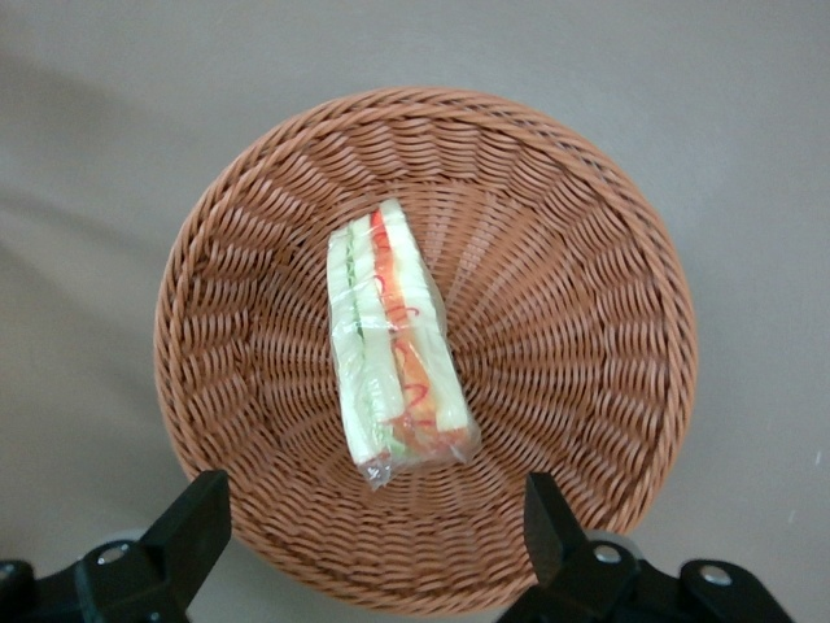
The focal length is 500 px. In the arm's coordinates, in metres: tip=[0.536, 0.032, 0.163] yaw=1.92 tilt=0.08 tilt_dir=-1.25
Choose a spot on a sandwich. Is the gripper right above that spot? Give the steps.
Sandwich: at (392, 340)
Where the gripper would land: (395, 435)
Gap right in the image ≈ -0.004 m
Gap up in the image ≈ 0.033 m
Image right, in the arm's axes = (cos(yaw), sin(yaw)) = (cos(1.92), sin(1.92)) = (-0.342, 0.940)
Image up, in the arm's axes = (-sin(yaw), cos(yaw)) = (-0.940, -0.342)
Move = gap right × image right + gap up × image up = -0.004 × (-0.342, 0.940) + 0.033 × (-0.940, -0.342) = (-0.030, -0.015) m
New position = tip + move = (0.536, 0.032) + (-0.030, -0.015) = (0.506, 0.017) m
Length of the move = √((-0.030)² + (-0.015)²) = 0.034 m
Lined up (within 0.02 m)? 0.034 ≥ 0.02, so no
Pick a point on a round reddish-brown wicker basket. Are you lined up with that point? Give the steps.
Round reddish-brown wicker basket: at (571, 326)
Where the gripper would land: (395, 435)
Gap right in the image ≈ 0.092 m
Gap up in the image ≈ 0.024 m
Image right, in the arm's axes = (cos(yaw), sin(yaw)) = (cos(1.92), sin(1.92)) = (-0.342, 0.940)
Image up, in the arm's axes = (-sin(yaw), cos(yaw)) = (-0.940, -0.342)
Move = gap right × image right + gap up × image up = 0.092 × (-0.342, 0.940) + 0.024 × (-0.940, -0.342) = (-0.054, 0.078) m
New position = tip + move = (0.536, 0.032) + (-0.054, 0.078) = (0.482, 0.110) m
Length of the move = √((-0.054)² + 0.078²) = 0.095 m
Lined up (within 0.02 m)? 0.095 ≥ 0.02, so no
